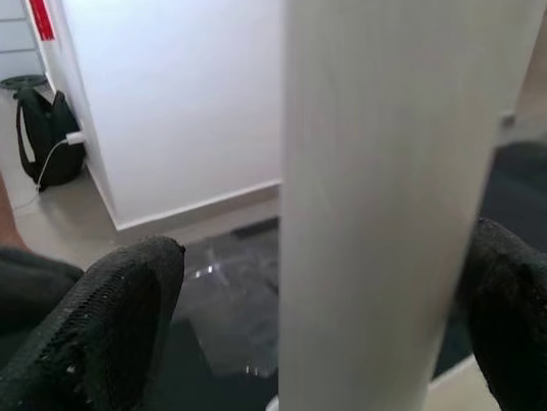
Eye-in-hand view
[request] Need depth of the surface at column 460, row 304 from the camera. A rough figure will do. Say it as you would aloud.
[reply] eight centimetres
[request] quick q: the surface at column 77, row 29 farther from cam than the surface at column 503, row 268? (Y/N)
[reply] Y
[request] Estimate the camera's range to the surface at column 534, row 379. A rough figure will do. Say it as you would aloud.
[reply] seven centimetres
[request] How far back from the lens is the surface at column 95, row 292? A rough figure will do. Say it as you would aloud.
[reply] seven centimetres
